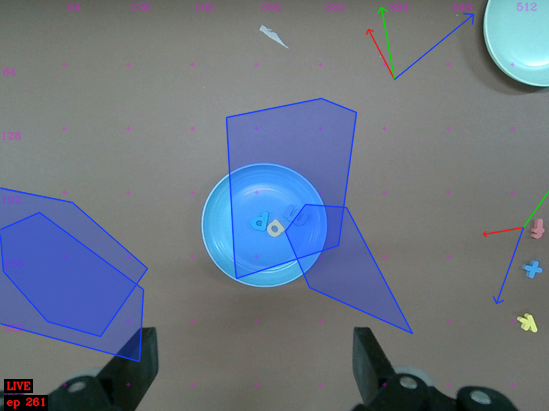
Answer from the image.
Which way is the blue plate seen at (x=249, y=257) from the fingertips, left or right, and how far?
Left 3.6 centimeters
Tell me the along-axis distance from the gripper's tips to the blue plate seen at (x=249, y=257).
38.0 centimeters
